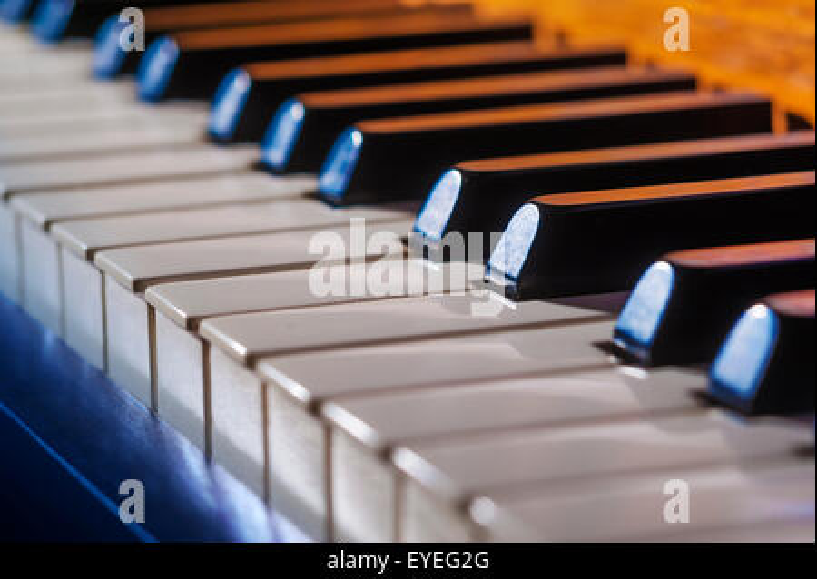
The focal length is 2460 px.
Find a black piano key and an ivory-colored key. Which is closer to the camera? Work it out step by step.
Black piano key: at (520, 133), depth ≈ 48.4 cm
Ivory-colored key: at (376, 323), depth ≈ 39.1 cm
Comparison: 39.1 < 48.4
Closer: ivory-colored key
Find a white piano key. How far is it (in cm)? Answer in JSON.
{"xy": [576, 458], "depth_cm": 33.2}
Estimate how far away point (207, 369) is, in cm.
39.6
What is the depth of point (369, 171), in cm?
47.8
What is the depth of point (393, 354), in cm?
37.5
